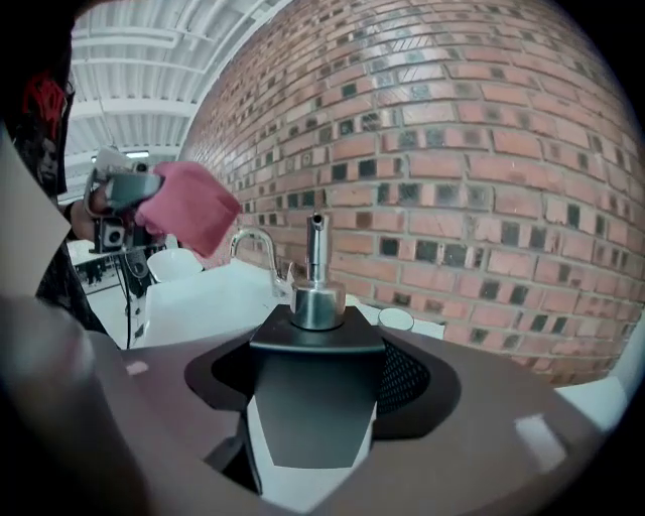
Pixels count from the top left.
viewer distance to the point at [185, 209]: 0.116 m
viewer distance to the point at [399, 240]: 0.323 m
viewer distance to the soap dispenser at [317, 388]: 0.071 m
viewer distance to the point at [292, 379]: 0.071 m
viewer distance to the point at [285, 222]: 0.531 m
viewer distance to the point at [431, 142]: 0.231 m
